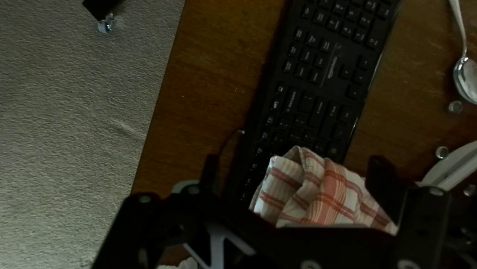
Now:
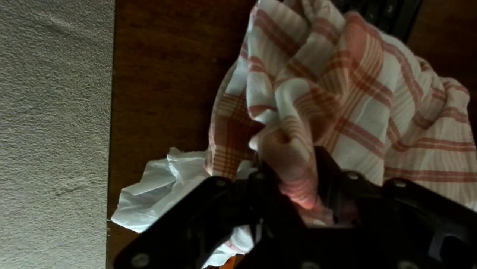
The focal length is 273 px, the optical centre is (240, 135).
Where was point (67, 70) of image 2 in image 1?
[121, 161]
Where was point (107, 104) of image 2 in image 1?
hidden
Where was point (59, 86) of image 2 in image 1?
[112, 173]
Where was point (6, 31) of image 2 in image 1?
[89, 130]
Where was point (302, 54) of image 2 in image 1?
moved
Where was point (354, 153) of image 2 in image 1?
out of view
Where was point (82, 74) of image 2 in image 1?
[131, 165]
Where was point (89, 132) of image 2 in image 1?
hidden
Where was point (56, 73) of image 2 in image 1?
[113, 162]
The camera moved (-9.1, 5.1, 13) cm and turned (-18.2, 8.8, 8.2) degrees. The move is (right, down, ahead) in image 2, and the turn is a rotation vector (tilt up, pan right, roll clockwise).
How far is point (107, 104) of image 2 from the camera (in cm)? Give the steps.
Same point in image 1: hidden, so can't triangulate
Depth by eye: about 89.7 cm
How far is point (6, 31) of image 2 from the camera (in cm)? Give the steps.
Same point in image 1: (89, 130)
Lens distortion: small
With the camera's turn undone = (89, 130) rotated by (18.2, -8.8, -8.2) degrees = (13, 63)
Disparity in y = 63 - 31 = 32 px
Pixels from centre = 63 - 135 = -72 px
Depth = (focal length * move down - pixels from centre * move ahead) / disparity = (273 * 5.1 - (-72) * 13) / 32 = (1392.3 - (-936)) / 32 = 2328.3 / 32 = 72.8 cm
